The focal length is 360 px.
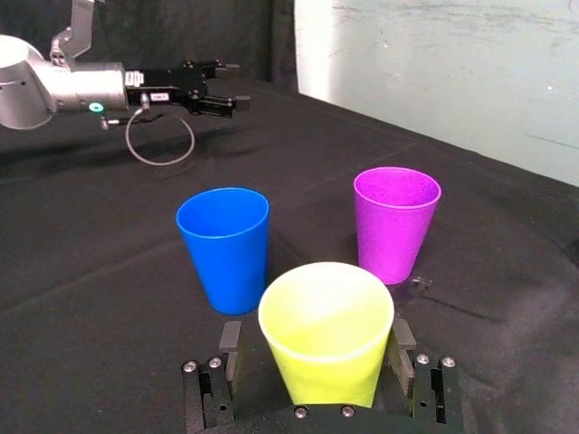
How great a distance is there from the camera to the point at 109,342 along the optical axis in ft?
0.834

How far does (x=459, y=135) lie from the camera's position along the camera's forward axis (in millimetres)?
804

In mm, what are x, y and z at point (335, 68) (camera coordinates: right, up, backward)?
(126, 462, -1061)

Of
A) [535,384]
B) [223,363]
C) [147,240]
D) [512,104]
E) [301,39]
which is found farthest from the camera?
[301,39]

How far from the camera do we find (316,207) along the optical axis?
1.304 feet

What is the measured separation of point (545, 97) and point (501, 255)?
1.605 feet

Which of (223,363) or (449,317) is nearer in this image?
(223,363)

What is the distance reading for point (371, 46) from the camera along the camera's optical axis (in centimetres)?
92.6

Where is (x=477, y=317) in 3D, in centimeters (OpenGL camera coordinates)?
(13.7, -7.1, -26.3)

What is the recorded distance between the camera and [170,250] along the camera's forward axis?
13.47 inches

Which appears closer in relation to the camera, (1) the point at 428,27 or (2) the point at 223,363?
(2) the point at 223,363

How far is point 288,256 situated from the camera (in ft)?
1.079

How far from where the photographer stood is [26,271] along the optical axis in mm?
321

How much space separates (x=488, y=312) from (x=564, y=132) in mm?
548

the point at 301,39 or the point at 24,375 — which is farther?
the point at 301,39

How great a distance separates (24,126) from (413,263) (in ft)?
1.482

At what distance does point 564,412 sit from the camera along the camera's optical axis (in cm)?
20.4

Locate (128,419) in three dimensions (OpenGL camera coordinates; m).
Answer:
(-0.097, -0.116, -0.208)

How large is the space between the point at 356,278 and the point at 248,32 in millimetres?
908

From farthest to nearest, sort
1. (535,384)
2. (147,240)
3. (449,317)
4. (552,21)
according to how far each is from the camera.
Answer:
(552,21)
(147,240)
(449,317)
(535,384)

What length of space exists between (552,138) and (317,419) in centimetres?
74.5

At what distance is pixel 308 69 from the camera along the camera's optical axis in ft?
3.657

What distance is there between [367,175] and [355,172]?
0.178m
